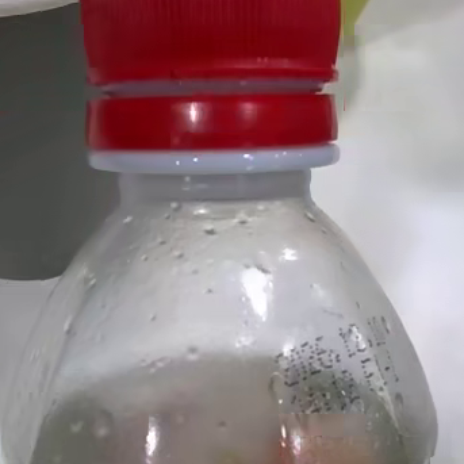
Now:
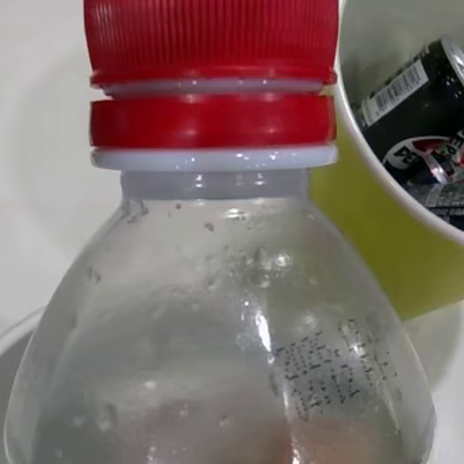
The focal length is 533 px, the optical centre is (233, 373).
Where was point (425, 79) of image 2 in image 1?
out of view
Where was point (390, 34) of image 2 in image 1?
out of view
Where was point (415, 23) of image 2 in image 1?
out of view
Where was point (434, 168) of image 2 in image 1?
out of view
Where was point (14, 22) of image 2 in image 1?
out of view
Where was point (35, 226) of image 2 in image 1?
out of view
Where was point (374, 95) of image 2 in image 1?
out of view
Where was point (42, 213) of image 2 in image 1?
out of view
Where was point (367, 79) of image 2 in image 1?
out of view
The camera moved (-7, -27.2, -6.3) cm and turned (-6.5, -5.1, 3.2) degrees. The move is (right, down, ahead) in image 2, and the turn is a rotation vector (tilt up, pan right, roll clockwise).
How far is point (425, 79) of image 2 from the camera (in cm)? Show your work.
In image 1: out of view, so can't triangulate
Estimated depth ~ 28.7 cm
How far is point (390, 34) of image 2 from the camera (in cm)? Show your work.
In image 1: out of view, so can't triangulate
Estimated depth ~ 32.2 cm
